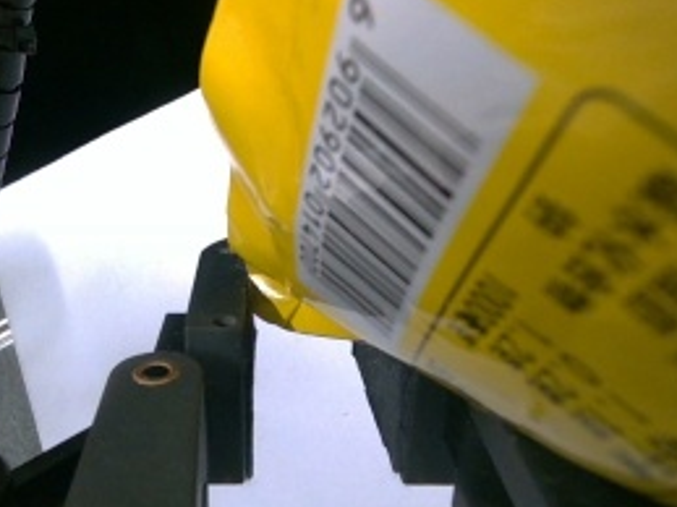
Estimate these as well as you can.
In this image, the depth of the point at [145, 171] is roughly 36.3 cm.
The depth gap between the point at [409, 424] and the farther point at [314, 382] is 16.0 cm.
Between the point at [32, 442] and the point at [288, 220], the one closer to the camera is the point at [288, 220].
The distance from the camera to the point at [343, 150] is 7.2 cm.
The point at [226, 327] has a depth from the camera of 8.4 cm.
